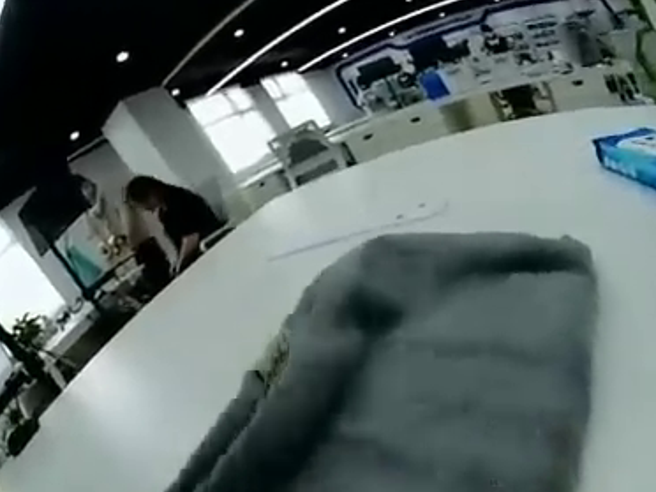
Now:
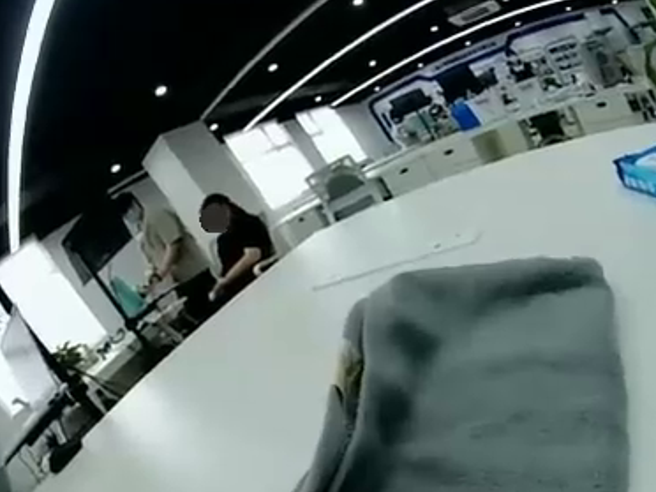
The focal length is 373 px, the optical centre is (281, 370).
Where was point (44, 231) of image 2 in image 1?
[1, 204]
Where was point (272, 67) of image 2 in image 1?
[238, 33]
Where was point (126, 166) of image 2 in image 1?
[84, 133]
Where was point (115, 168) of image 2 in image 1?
[74, 135]
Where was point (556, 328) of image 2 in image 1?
[529, 314]
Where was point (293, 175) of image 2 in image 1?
[255, 139]
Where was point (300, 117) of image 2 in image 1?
[265, 82]
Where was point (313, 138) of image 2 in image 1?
[276, 103]
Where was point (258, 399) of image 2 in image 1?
[211, 377]
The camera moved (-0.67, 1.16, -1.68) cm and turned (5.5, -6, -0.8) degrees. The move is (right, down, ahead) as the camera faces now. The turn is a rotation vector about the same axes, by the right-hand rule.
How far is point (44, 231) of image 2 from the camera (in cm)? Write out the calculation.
In image 1: (1, 204)
Lens distortion: too large to triangulate
Depth ~ 374.4 cm
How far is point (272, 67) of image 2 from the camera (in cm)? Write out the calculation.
In image 1: (238, 33)
Lens distortion: too large to triangulate
Depth ~ 349.5 cm
